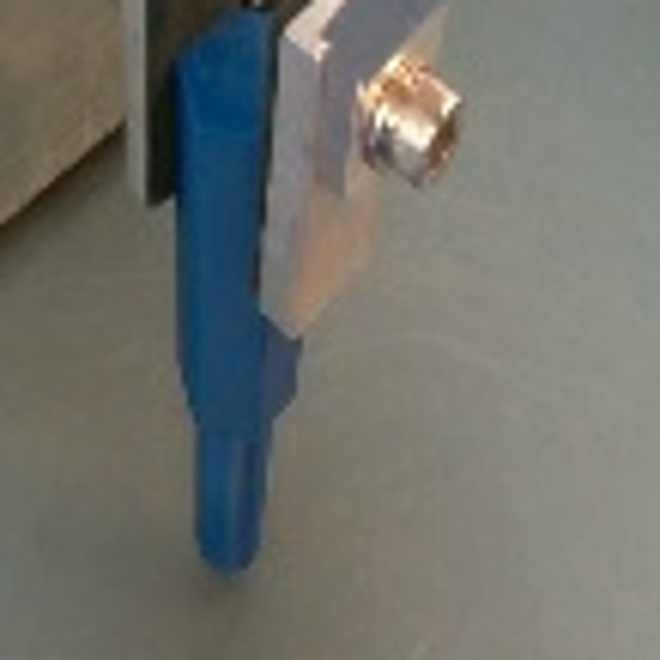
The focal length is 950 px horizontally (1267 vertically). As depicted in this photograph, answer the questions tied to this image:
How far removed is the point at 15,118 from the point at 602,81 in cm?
18.6

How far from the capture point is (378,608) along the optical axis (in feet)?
0.719

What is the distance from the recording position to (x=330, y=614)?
21.7 centimetres

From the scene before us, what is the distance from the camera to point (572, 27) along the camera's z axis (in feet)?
1.107

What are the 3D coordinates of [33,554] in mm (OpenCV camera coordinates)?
(-70, 40, 216)

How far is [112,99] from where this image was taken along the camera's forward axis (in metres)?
0.280

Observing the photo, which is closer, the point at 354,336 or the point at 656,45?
the point at 354,336

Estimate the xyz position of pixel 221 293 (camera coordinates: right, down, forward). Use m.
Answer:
(-0.019, -0.005, 0.167)

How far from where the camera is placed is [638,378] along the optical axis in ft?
0.856

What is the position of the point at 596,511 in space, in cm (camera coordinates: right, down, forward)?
(6.3, 3.3, 23.8)

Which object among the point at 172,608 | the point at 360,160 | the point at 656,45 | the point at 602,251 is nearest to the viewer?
the point at 360,160

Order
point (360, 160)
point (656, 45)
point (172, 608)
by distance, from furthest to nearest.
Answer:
point (656, 45)
point (172, 608)
point (360, 160)

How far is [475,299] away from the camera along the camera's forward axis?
270 mm

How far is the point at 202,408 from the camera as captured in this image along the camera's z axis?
0.194 metres

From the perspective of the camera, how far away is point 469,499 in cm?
23.7

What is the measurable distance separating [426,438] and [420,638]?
0.139 ft

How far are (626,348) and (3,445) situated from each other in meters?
0.165

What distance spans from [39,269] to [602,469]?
0.155 metres

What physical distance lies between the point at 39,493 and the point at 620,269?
167 millimetres

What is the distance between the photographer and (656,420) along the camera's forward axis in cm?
25.4

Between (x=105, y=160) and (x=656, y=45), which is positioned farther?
(x=656, y=45)

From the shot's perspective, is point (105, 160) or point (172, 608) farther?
point (105, 160)

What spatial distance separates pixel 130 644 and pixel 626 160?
18.8cm
